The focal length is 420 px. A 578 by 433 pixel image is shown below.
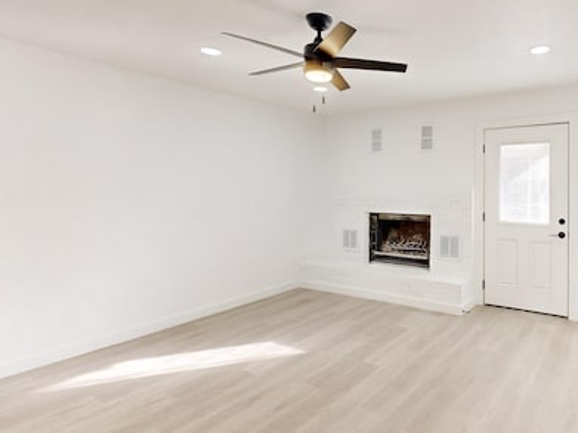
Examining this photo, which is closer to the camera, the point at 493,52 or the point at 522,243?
the point at 493,52

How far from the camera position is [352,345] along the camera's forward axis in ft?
12.4

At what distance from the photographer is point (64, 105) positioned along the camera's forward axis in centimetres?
347

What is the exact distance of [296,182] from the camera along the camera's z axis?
19.2 ft

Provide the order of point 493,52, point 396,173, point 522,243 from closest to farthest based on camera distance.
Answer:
point 493,52 → point 522,243 → point 396,173

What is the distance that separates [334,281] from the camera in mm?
5615

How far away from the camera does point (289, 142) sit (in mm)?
5662

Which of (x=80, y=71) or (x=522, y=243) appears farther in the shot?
(x=522, y=243)

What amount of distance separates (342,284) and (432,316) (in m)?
1.35

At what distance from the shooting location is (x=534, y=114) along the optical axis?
4.40 m

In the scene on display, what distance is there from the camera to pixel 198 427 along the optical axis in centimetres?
254

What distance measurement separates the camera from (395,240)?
19.2ft

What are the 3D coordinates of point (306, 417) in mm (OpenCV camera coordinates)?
(116, 1216, 2609)

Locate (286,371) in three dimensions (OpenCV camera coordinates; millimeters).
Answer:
(-13, 1172, 3251)

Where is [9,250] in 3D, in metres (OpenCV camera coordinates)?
(-2.08, 0.24, 3.24)

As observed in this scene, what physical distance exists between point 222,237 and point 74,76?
2.20 m

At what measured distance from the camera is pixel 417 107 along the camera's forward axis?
5.25 meters

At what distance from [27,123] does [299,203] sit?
137 inches

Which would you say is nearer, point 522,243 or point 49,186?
point 49,186

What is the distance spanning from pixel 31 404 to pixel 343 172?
4.46 m

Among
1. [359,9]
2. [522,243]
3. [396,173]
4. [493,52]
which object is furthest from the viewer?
[396,173]

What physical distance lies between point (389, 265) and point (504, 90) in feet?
8.55

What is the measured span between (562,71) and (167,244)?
414cm
